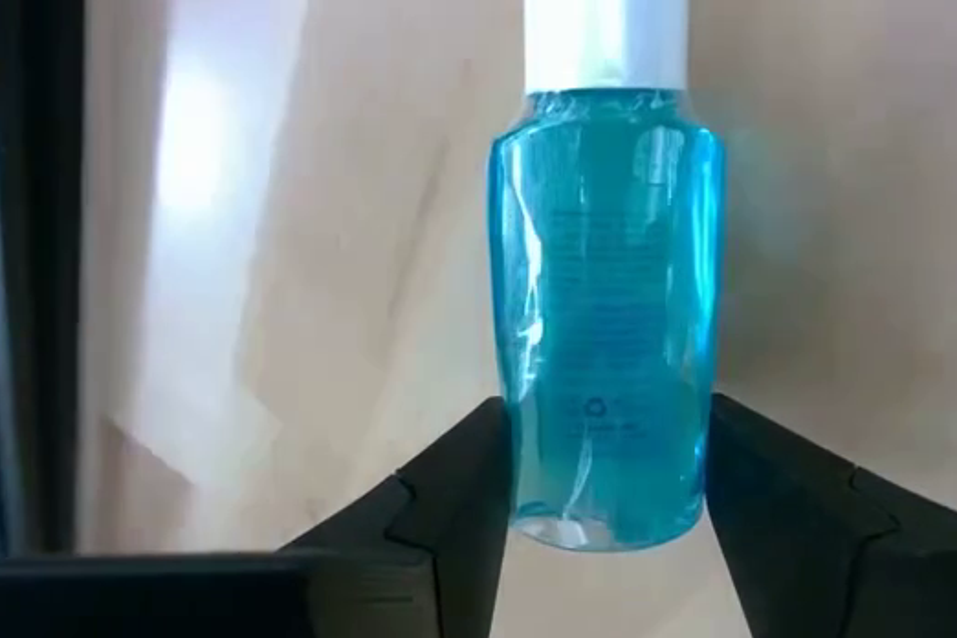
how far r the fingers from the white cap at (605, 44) Something like 6.4 centimetres.
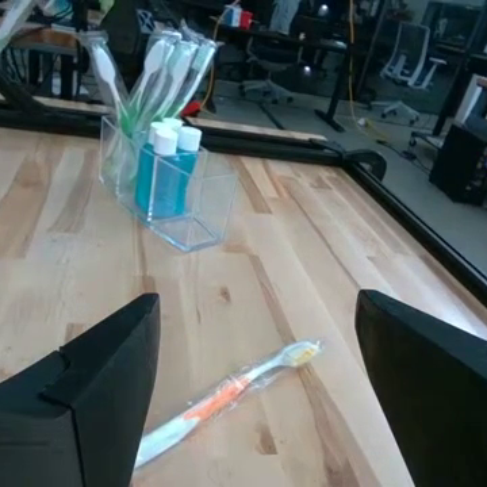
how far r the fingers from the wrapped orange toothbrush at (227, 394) Something like 19.4 centimetres.
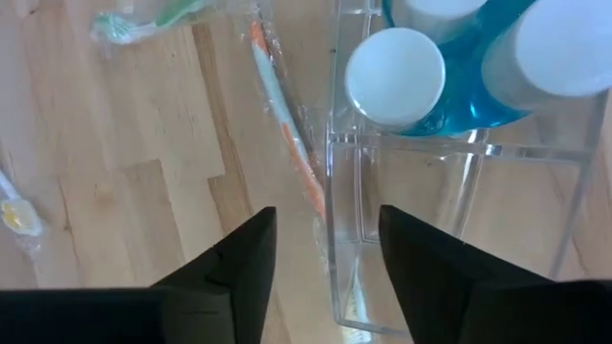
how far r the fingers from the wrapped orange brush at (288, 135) Something like 8.2 centimetres.
